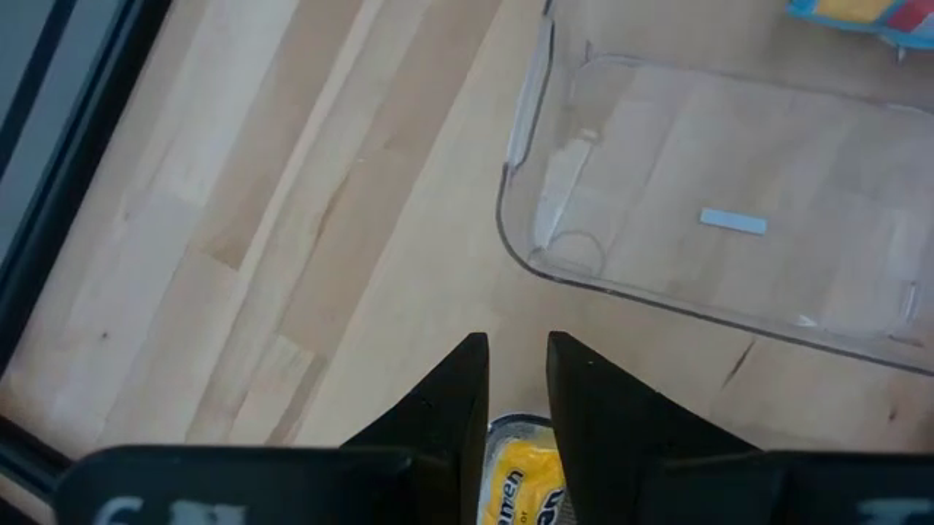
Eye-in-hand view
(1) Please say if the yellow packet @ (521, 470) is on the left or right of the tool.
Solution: right
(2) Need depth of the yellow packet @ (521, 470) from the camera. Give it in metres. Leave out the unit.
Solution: 0.204
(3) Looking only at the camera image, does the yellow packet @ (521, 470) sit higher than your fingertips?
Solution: no
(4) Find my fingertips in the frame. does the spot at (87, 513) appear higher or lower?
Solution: lower
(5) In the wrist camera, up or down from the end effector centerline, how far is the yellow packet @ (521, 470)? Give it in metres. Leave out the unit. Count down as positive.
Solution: 0.097
